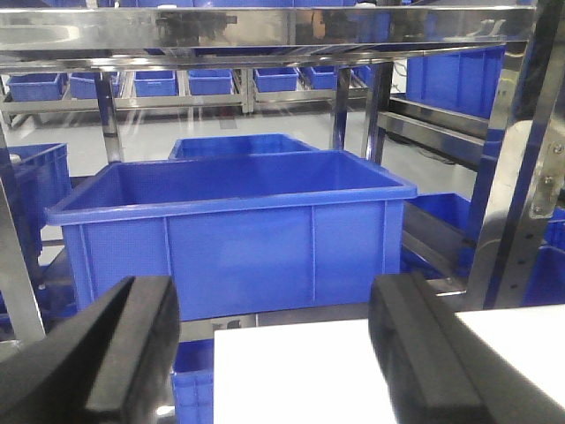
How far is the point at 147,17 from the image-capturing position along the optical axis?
43.2 cm

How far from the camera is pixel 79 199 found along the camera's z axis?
598 millimetres

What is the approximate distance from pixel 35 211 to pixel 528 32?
939 mm

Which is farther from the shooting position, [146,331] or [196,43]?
[196,43]

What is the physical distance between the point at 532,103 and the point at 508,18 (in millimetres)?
118

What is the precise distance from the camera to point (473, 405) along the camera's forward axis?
0.068 meters

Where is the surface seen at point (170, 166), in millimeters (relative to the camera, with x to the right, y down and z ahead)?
(-200, -51, 855)

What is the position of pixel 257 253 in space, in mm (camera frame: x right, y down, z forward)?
(-20, 82, 577)

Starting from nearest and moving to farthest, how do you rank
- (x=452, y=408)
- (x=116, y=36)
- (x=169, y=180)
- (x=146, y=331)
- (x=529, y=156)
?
(x=452, y=408)
(x=146, y=331)
(x=116, y=36)
(x=529, y=156)
(x=169, y=180)

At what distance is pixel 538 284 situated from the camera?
46.51 inches

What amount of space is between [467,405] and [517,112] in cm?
58.2

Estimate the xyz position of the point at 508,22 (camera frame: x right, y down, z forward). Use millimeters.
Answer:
(273, -196, 504)

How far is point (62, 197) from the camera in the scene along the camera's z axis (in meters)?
1.108

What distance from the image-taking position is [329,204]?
1.871ft

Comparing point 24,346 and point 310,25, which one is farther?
point 24,346

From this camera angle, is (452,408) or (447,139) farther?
(447,139)

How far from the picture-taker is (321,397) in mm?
425

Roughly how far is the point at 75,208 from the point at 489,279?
0.609 m

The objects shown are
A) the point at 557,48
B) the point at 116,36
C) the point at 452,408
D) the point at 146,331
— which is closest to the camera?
the point at 452,408

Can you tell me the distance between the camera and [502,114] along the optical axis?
1.871 ft

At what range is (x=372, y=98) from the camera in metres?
1.217

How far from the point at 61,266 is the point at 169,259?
0.217 m

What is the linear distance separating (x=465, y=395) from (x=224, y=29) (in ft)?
1.427
